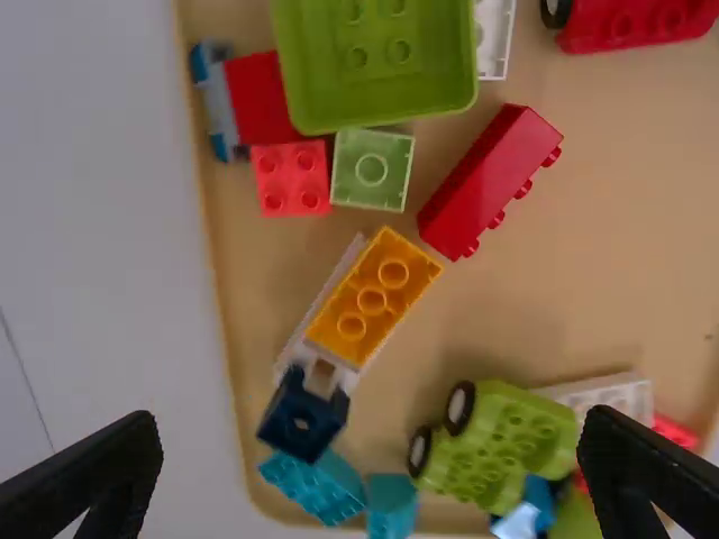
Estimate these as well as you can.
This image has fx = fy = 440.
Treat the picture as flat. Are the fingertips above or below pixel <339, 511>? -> above
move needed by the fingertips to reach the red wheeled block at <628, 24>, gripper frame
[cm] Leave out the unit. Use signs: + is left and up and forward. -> [-9.5, +8.5, +11.4]
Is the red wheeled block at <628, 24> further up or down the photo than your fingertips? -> up
